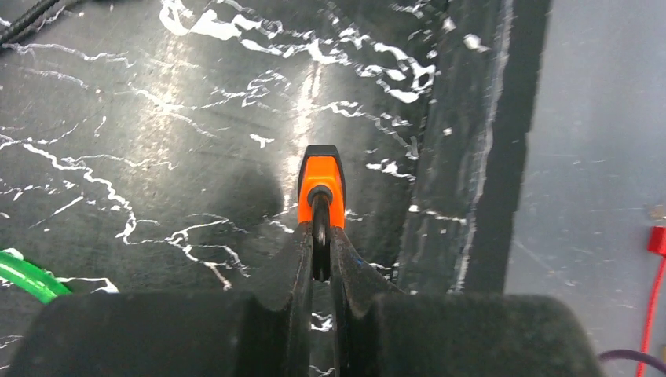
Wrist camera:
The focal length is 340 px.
The lock seen at (320, 177) has a depth from the camera of 14 centimeters.
Measured from the camera, pixel (239, 197) is 24 centimeters away.
Straight-line distance, pixel (634, 145) to the lock seen at (320, 177): 44 centimeters.
The camera is separated from pixel (634, 145) by 39 centimeters.
Pixel (630, 290) sits 39 centimeters from the camera.
